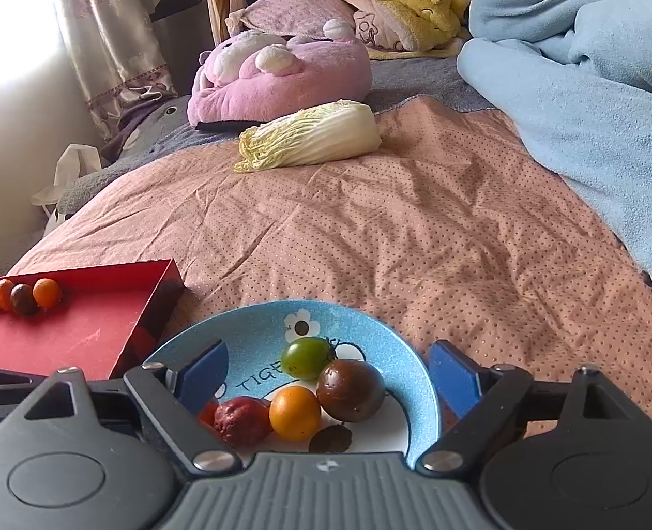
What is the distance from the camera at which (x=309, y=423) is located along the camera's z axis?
201mm

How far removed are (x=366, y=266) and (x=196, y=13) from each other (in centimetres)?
188.2

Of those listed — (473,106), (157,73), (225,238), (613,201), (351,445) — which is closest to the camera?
(351,445)

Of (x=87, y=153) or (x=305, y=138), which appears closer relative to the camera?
(x=305, y=138)

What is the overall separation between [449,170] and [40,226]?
1.494m

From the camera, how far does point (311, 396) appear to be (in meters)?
0.210

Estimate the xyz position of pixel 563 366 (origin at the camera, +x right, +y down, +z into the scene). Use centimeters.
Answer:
(14.0, 6.1, 19.2)

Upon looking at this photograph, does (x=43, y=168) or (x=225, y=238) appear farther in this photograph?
(x=43, y=168)

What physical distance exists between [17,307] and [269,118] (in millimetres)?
462

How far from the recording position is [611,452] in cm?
4.8

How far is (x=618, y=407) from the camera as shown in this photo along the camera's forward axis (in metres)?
0.065

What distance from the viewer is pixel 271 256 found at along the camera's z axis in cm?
36.3

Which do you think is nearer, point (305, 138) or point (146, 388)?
point (146, 388)

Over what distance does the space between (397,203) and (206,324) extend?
212 millimetres

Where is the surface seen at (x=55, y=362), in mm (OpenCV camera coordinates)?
(-251, 92, 286)

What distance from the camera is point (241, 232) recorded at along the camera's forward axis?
1.329ft

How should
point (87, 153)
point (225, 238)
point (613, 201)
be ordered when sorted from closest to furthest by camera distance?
1. point (613, 201)
2. point (225, 238)
3. point (87, 153)

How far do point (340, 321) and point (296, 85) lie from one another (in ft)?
1.439

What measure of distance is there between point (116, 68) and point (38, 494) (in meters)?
1.757

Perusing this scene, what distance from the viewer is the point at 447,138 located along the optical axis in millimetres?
444

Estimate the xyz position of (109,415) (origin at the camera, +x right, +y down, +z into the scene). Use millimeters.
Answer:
(-53, 37, 79)

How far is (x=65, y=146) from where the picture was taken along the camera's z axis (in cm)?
130.3

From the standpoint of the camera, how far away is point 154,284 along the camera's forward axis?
350mm
